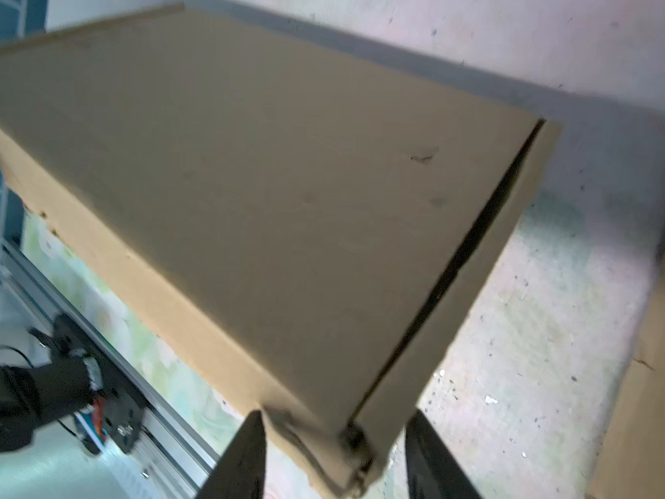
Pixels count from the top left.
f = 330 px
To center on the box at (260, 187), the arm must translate left.
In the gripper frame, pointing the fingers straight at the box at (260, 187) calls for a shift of 23 millimeters left and 50 millimeters up.
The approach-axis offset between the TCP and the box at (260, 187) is 50 millimeters.
